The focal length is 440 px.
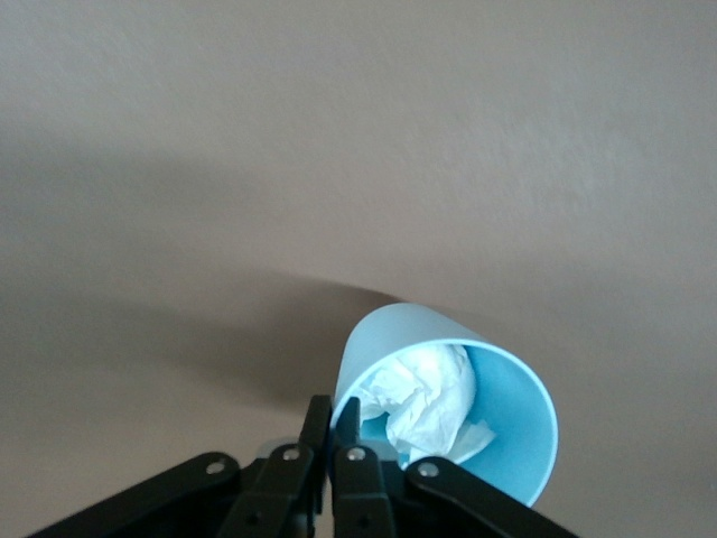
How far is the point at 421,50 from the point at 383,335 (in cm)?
13.3

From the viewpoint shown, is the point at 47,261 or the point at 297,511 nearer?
the point at 297,511

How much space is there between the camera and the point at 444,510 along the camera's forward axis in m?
0.100

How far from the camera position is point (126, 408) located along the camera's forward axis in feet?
0.759

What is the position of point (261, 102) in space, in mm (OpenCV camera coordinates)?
(-47, -79, 200)

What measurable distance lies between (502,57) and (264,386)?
0.671ft

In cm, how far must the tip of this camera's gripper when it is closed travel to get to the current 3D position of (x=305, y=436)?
3.6

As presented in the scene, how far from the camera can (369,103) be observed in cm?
20.5

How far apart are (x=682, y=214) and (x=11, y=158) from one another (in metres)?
0.335

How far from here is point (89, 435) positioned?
0.765 feet

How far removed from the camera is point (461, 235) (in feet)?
0.733

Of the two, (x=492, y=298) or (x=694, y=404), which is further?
(x=694, y=404)

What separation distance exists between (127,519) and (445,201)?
18.0 cm

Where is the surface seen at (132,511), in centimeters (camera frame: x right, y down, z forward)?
(-5.0, 5.1, 9.3)

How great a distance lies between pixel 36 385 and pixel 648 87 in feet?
1.137

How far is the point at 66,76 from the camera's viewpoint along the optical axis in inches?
7.52

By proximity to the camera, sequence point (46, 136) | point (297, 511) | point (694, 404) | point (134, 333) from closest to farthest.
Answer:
point (297, 511)
point (46, 136)
point (134, 333)
point (694, 404)

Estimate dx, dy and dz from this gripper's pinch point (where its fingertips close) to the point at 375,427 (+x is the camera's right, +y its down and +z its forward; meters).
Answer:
(0.017, 0.009, 0.036)

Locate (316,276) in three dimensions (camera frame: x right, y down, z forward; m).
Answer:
(-0.023, 0.001, 0.223)

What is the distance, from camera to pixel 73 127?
7.72 inches

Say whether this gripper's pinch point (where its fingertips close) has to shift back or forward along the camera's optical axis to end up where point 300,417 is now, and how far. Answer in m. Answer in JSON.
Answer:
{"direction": "forward", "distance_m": 0.076}

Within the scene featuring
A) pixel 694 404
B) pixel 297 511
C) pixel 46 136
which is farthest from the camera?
pixel 694 404

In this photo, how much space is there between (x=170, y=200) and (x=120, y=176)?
2.5 centimetres

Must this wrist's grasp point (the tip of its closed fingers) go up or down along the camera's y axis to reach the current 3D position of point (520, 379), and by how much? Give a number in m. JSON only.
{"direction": "up", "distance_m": 0.021}

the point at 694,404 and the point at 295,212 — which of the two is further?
the point at 694,404

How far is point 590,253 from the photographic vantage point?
232 mm

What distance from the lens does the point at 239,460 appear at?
24.3cm
